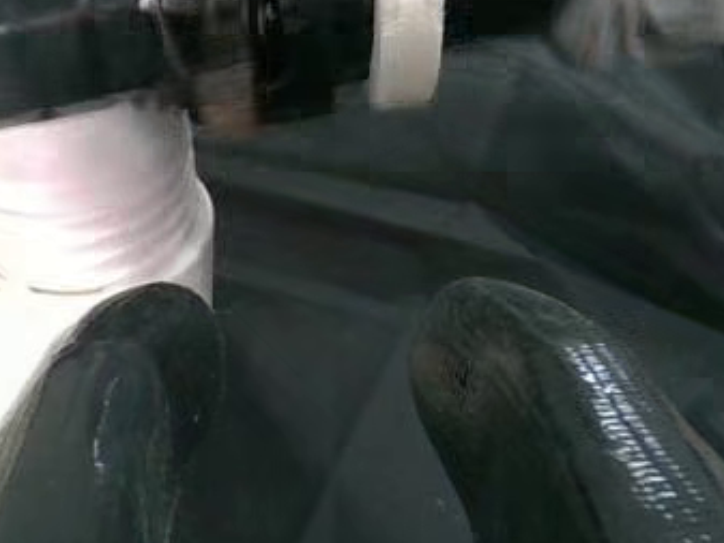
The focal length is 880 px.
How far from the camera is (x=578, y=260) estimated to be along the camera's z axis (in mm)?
326

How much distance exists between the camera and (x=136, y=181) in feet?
0.510

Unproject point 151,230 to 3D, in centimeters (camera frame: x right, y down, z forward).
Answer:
(-4.1, -0.8, 16.5)

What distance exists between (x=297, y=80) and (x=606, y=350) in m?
0.075

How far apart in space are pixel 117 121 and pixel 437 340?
74 millimetres

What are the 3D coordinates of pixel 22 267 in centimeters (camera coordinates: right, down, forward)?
(-6.4, -0.1, 15.9)

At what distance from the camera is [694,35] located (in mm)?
146

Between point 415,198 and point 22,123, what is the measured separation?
0.766ft

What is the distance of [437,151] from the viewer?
369 millimetres

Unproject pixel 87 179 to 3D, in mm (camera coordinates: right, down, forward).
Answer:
(-48, -16, 149)

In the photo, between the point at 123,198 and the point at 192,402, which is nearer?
the point at 192,402

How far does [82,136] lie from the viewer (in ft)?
0.463

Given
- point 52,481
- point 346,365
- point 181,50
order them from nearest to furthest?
point 52,481 → point 181,50 → point 346,365

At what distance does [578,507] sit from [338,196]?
286mm

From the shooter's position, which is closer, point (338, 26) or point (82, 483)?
point (82, 483)

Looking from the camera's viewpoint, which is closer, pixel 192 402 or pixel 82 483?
pixel 82 483

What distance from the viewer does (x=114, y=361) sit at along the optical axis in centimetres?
7.3

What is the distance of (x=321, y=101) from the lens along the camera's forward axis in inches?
5.56

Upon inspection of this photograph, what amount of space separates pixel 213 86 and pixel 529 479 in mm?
81

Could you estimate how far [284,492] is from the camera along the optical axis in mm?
243

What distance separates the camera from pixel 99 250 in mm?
160

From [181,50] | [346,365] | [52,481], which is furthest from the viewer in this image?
[346,365]

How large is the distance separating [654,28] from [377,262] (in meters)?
0.181
